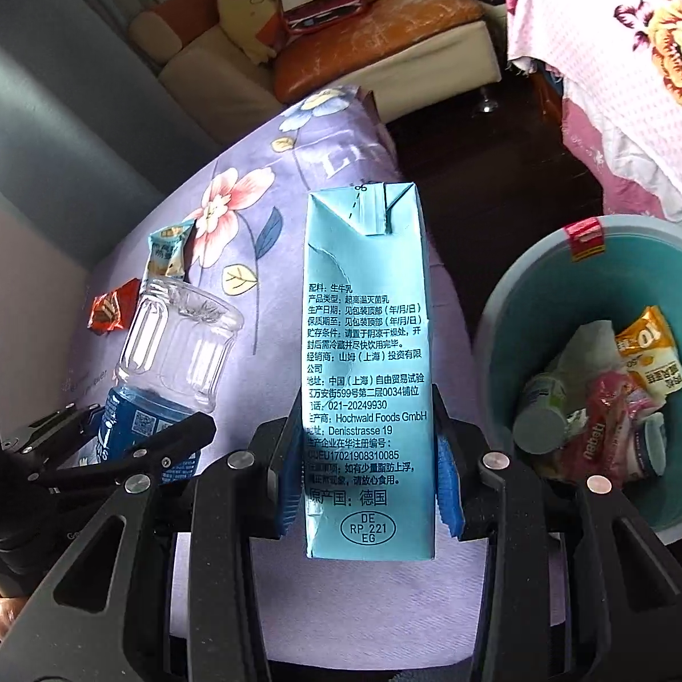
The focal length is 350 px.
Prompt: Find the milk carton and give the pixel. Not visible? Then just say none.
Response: [366, 362]

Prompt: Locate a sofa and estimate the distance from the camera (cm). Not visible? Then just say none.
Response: [375, 20], 77.3 centimeters

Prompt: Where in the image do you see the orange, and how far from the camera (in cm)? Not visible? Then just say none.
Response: none

